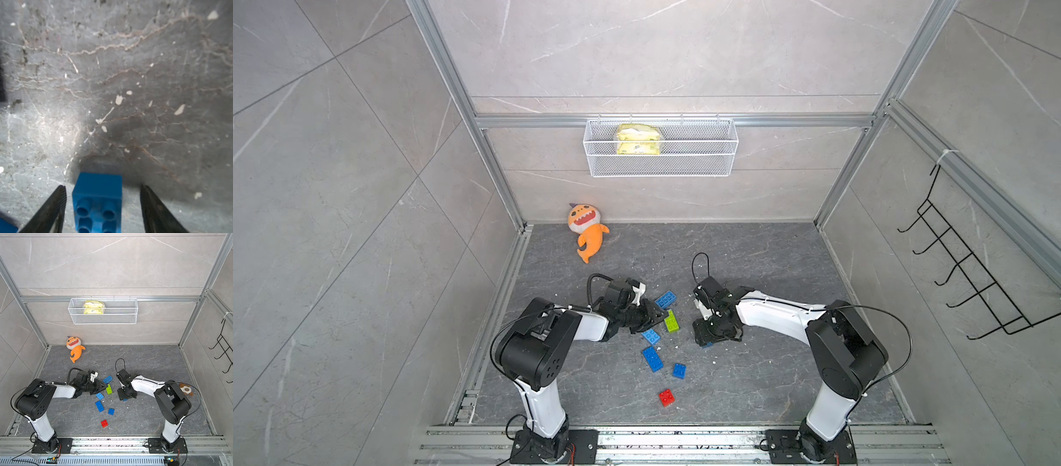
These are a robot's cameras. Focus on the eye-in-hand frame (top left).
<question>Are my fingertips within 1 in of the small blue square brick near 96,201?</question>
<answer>yes</answer>
